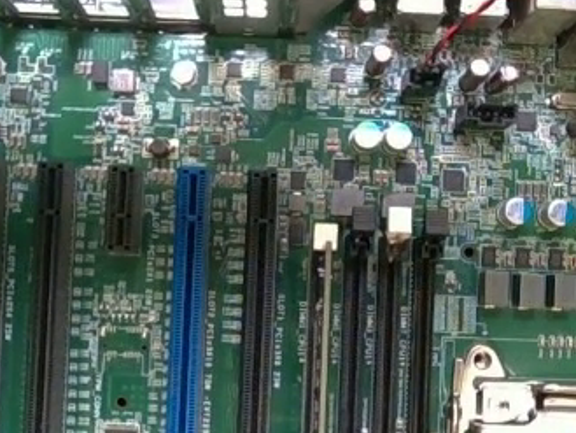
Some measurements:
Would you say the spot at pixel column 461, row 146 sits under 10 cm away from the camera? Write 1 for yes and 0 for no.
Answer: 0
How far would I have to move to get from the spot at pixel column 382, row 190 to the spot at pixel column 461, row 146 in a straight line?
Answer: Roughly 2.8 cm in a straight line.
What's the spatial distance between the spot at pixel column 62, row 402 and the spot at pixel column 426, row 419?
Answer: Around 10.8 cm.
